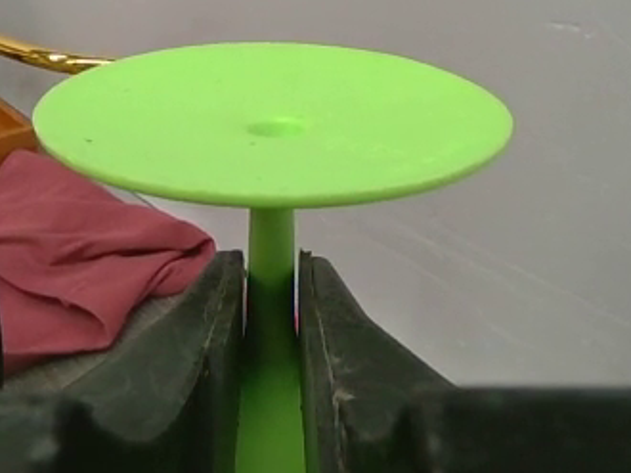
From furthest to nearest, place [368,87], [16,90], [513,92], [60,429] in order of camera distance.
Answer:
1. [16,90]
2. [513,92]
3. [368,87]
4. [60,429]

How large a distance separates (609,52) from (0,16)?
2.003 ft

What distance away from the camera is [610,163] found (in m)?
0.312

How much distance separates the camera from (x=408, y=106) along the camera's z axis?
12.2 centimetres

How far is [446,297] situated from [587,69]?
150 millimetres

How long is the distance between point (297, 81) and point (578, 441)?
105mm

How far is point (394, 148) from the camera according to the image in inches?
4.22

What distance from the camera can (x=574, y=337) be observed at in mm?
358

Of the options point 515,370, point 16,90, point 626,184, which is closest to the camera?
point 626,184

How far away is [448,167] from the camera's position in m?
0.102

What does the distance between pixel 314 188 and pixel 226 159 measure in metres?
0.015

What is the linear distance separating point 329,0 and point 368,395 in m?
0.343

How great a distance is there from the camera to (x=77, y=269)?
0.478 meters

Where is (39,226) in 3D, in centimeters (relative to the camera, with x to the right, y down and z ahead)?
(-18.6, -0.7, 49.8)

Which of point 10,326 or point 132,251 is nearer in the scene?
point 10,326

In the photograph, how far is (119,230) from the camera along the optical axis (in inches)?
19.82

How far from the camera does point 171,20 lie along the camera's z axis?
1.654ft

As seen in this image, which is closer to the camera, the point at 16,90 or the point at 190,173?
the point at 190,173

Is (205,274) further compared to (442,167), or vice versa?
(205,274)

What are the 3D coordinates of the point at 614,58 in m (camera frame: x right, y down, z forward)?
(0.117, -0.070, 0.294)

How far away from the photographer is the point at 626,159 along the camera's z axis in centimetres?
30.7

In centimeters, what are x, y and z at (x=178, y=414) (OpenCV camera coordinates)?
(-1.3, 1.6, 6.9)

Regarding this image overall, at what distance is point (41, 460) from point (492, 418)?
2.1cm
